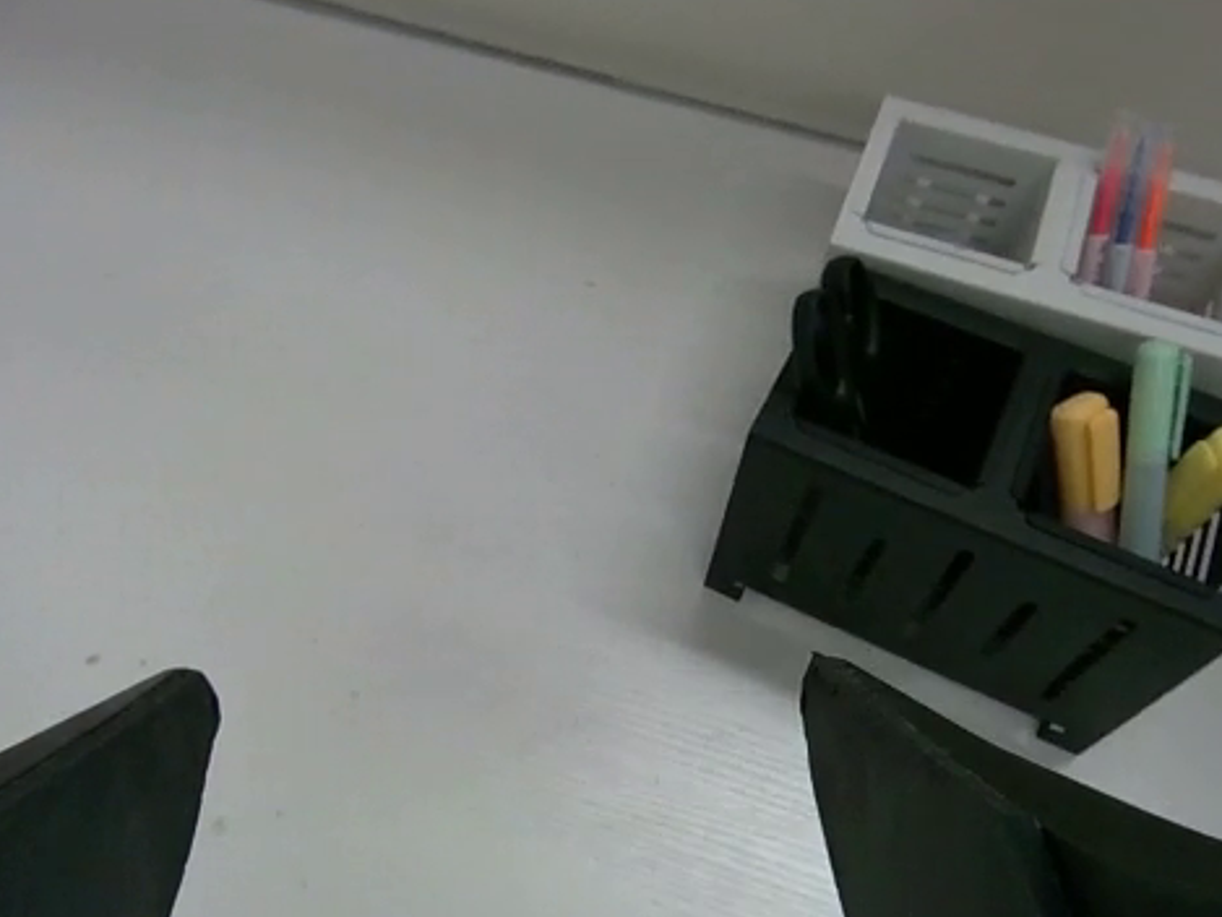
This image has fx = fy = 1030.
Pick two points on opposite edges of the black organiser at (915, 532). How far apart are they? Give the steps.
True size ≈ 15.3 cm
Edge pixels: (944, 672), (1066, 345)
Size in the image = √((1066 - 944)² + (672 - 345)²) = 349 px
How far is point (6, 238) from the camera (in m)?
0.62
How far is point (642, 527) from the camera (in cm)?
52.6
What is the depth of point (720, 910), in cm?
43.6
